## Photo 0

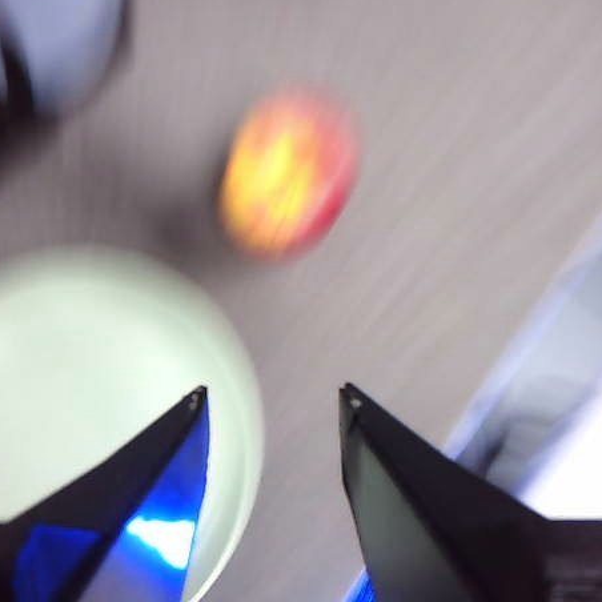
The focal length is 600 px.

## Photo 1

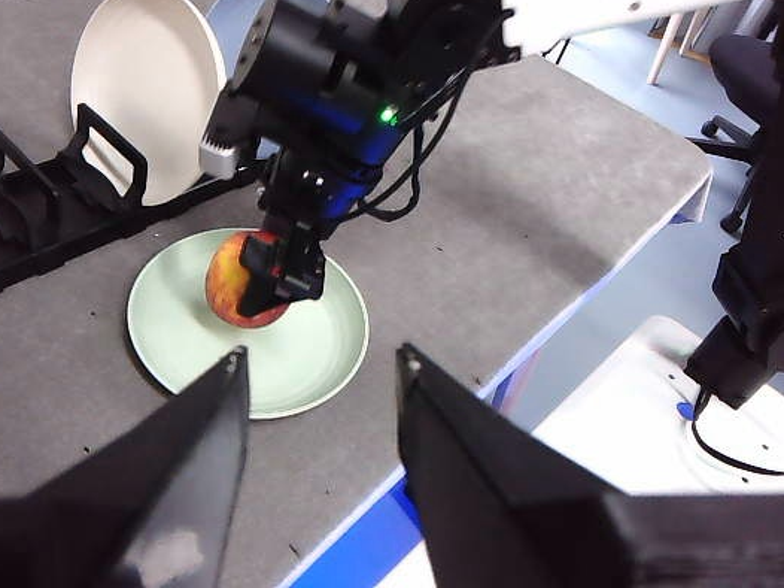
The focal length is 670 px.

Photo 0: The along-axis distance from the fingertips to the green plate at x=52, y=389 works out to 19.2 cm.
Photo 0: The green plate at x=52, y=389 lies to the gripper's left.
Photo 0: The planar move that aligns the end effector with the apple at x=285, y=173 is 0.5 cm to the right and 1.5 cm up.
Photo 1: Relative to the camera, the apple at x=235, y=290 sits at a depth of 51.1 cm.
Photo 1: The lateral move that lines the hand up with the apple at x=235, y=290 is 6.7 cm to the left.
